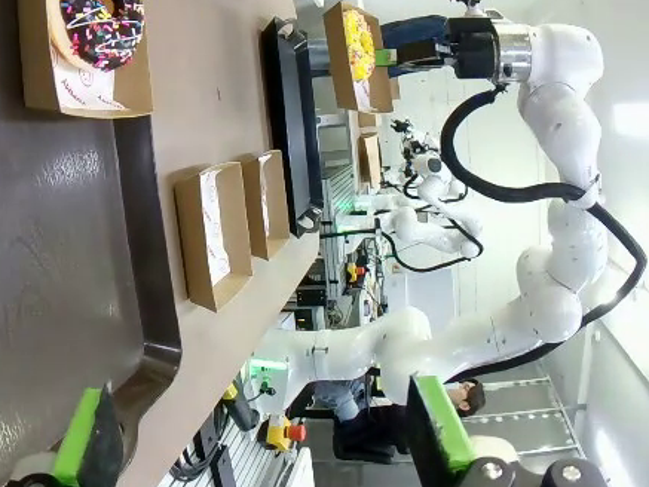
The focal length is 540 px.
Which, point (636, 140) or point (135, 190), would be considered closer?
point (135, 190)

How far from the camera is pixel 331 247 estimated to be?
9.046 feet

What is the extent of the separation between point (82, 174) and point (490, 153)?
15.500ft

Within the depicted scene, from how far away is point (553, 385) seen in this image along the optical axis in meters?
4.687

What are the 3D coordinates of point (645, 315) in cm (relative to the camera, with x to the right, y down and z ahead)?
(204.5, 47.5, 298.4)

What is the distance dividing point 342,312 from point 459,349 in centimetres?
196.3

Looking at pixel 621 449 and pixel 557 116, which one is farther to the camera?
pixel 621 449

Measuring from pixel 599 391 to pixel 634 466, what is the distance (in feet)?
2.737

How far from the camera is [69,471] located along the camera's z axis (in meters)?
0.091

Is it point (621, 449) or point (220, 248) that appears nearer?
point (220, 248)

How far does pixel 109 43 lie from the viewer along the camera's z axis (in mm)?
324

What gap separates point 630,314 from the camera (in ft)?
10.525

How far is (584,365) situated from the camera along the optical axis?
407.9cm

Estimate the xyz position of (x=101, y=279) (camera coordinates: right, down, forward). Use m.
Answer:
(-0.165, 0.028, 0.375)

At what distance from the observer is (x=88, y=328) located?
1.163ft

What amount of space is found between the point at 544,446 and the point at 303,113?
3.900m

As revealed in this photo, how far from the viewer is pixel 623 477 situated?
3082mm

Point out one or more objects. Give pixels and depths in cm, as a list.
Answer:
- purple-black sprinkled donut (100,0): 31.1 cm
